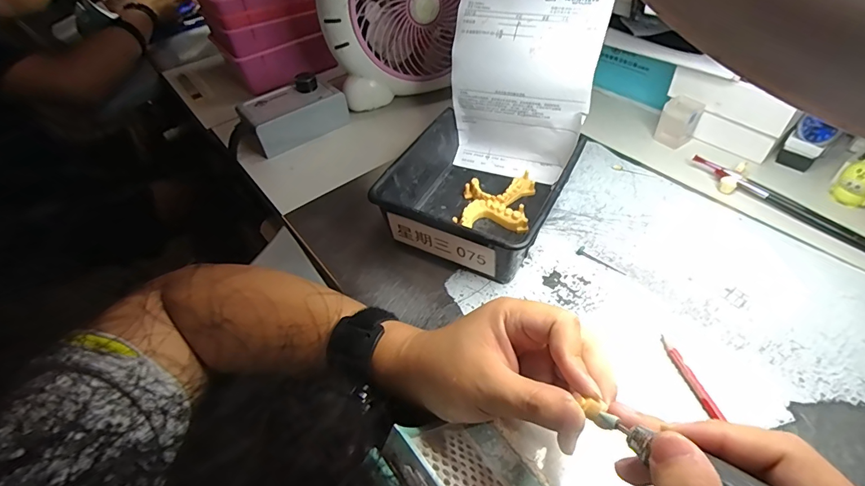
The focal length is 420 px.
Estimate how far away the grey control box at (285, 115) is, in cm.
59.1
